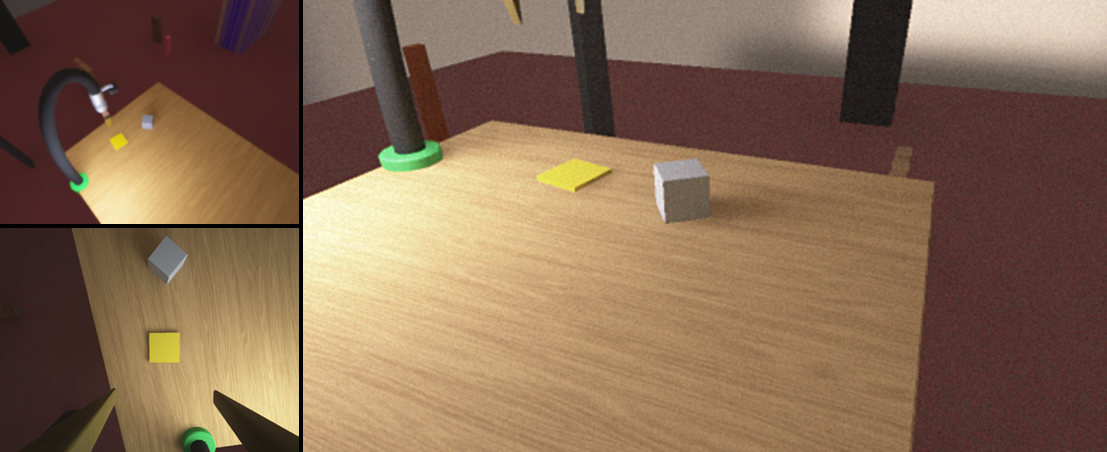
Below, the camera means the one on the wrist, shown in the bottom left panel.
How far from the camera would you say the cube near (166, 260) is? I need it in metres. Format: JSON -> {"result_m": 0.288}
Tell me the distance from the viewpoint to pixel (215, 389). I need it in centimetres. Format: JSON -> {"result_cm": 37.6}
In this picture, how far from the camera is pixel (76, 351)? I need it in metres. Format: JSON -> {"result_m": 1.324}
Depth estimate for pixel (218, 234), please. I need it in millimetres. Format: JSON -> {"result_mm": 331}
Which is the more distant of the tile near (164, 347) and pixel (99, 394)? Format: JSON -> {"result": "pixel (99, 394)"}
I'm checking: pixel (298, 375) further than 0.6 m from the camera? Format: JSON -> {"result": false}
